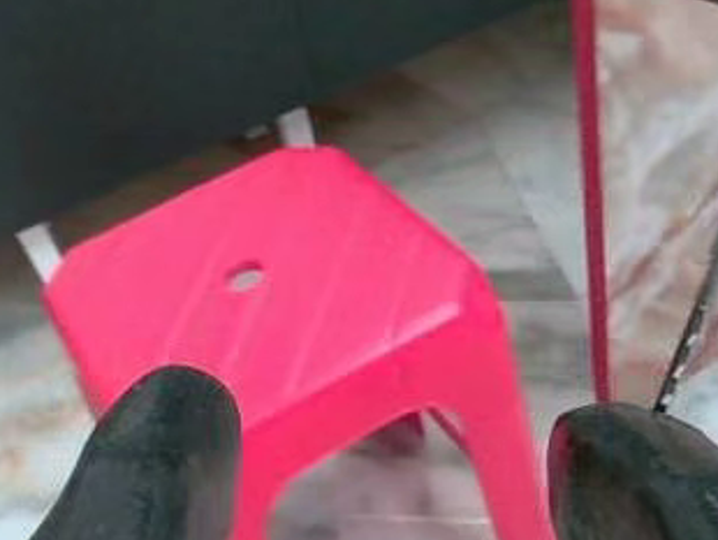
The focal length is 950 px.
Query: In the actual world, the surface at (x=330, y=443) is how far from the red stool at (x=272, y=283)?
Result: 126 mm.
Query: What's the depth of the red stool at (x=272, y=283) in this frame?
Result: 664 mm.
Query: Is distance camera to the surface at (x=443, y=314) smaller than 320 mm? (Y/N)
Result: N.
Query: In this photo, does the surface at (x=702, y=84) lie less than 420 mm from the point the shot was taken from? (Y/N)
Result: N.
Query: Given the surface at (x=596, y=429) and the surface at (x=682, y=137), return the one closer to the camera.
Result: The surface at (x=596, y=429).
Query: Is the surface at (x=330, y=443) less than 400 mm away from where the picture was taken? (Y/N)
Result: N.
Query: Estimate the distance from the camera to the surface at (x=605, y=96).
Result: 590 mm.
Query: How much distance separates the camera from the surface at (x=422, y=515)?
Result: 1014 mm.
